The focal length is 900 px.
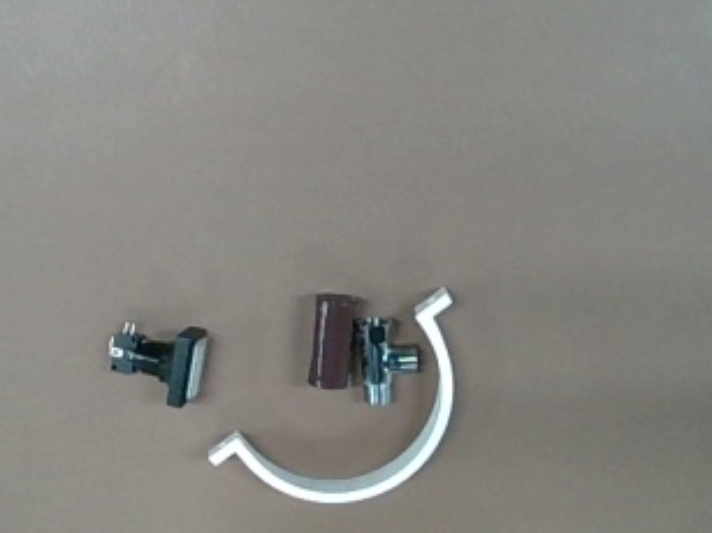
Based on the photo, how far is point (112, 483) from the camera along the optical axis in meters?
0.632

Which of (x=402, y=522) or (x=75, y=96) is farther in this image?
(x=402, y=522)

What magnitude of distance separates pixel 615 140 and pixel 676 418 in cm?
19.6

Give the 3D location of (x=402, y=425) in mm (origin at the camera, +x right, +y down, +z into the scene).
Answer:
(31, 111, 635)

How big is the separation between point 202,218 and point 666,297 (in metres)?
0.317

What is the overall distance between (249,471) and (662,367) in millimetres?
293

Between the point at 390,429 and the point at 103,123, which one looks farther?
the point at 390,429

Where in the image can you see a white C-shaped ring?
(367, 490)

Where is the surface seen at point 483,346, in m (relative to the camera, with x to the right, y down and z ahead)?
(0.085, 0.055, 0.630)

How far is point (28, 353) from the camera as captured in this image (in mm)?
615

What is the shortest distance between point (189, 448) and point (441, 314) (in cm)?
20.2

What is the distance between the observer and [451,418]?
0.636m

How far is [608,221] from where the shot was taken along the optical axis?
62.0cm

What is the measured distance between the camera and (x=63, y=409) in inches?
24.51

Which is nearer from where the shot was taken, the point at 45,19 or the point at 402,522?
the point at 45,19

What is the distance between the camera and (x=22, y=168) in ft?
1.952

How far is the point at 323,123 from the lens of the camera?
601mm

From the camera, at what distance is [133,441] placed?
2.062 ft
